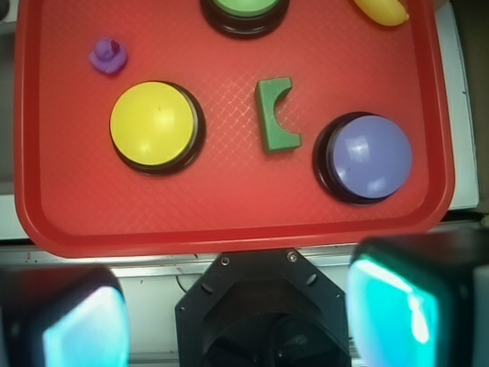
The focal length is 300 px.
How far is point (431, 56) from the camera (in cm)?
27.9
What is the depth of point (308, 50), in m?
0.290
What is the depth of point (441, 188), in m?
0.272
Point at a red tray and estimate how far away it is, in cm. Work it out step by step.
Pixel: (238, 236)
Edge pixels: (15, 104), (446, 104)
Size in pixels = 446 - 15 = 431 px
Physical size ~ 40.1 cm
Depth = focal length * physical size / size in pixels = 300 * 40.1 / 431 = 27.9 cm
